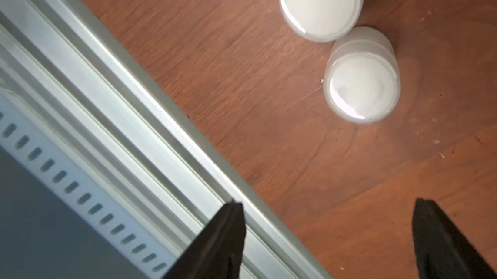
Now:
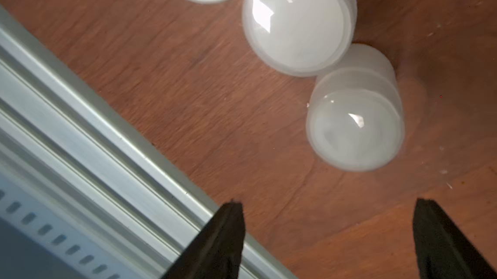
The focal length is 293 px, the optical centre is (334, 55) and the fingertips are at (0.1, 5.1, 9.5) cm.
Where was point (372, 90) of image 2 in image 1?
[375, 54]
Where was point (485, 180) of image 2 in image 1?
[471, 149]
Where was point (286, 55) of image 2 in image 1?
[310, 24]
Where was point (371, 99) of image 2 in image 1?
[375, 60]
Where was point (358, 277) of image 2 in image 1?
[362, 248]
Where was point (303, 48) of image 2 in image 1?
[323, 19]
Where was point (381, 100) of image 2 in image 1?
[382, 61]
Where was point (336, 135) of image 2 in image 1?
[347, 91]
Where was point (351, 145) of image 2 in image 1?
[359, 100]
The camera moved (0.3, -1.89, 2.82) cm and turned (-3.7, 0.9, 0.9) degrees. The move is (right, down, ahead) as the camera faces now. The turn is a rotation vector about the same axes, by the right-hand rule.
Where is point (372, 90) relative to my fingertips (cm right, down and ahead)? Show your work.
Same point in image 1: (375, 54)
Lens distortion: small
Corrected for the turn = (375, 54) rotated by (3.7, -0.9, -0.9) degrees = (370, 34)
Shift in y = 34 - 90 = -56 px
Pixels from centre = 34 - 55 = -21 px
Depth = (focal length * move down - pixels from centre * move ahead) / shift = (293 * (-1.89) - (-21) * 2.82) / (-56) = (-553.77 - (-59.22)) / (-56) = -494.55 / (-56) = 8.8 cm
Right of the camera = (x - centre x) * depth / focal length = (372 - 334) * 8.8 / 293 = 1.1 cm
Down from the camera = (y - centre y) * depth / focal length = (90 - 55) * 8.8 / 293 = 1.1 cm
From the fingertips = (right, down, depth) - fingertips = (1.1, 1.1, 8.8) - (0.1, 5.1, 9.5) = (1.0, -4.0, -0.7) cm
Would closing now pinch that exact spot? no
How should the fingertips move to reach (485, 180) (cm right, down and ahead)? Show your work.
Same point in image 1: (471, 149)
Lens distortion: small
Corrected for the turn = (471, 149) rotated by (3.7, -0.9, -0.9) degrees = (464, 126)
Shift in y = 126 - 180 = -54 px
Pixels from centre = 126 - 55 = 71 px
Depth = (focal length * move down - pixels from centre * move ahead) / shift = (293 * (-1.89) - 71 * 2.82) / (-54) = (-553.77 - 200.22) / (-54) = -753.99 / (-54) = 14.0 cm
Right of the camera ≈ 7.2 cm
Down from the camera ≈ 5.6 cm
From the fingertips = (right, down, depth) - fingertips = (7.2, 5.6, 14.0) - (0.1, 5.1, 9.5) = (7.1, 0.5, 4.5) cm
Would closing now pinch that exact spot? no
